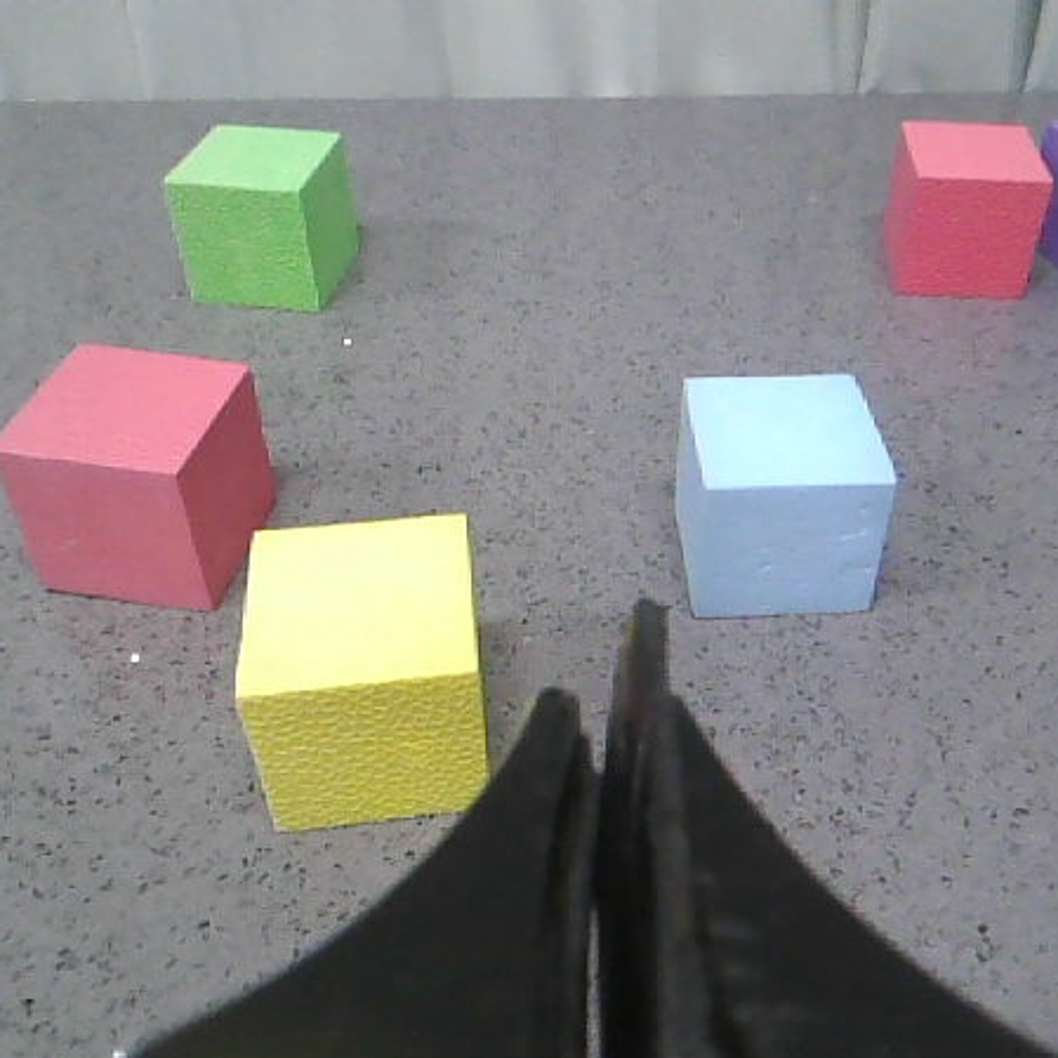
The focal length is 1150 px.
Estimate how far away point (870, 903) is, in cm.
31.2
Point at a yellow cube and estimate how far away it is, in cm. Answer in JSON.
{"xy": [361, 684], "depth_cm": 29.0}
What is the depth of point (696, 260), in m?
0.576
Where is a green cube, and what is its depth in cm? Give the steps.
Pixel: (260, 194)
Endpoints: (173, 217), (354, 217)
Span in pixels = 354 - 173 = 181 px
Real span ≈ 8.2 cm
Depth = focal length · real span / span in pixels = 1150 · 8.2 / 181 = 52.1 cm
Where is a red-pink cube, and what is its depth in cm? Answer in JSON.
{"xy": [135, 470], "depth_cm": 34.9}
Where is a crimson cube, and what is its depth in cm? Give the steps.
Pixel: (974, 182)
Endpoints: (964, 296), (971, 122)
Span in pixels = √((971 - 964)² + (296 - 122)²) = 174 px
Real span ≈ 8.3 cm
Depth = focal length · real span / span in pixels = 1150 · 8.3 / 174 = 54.9 cm
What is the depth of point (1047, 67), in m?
0.747
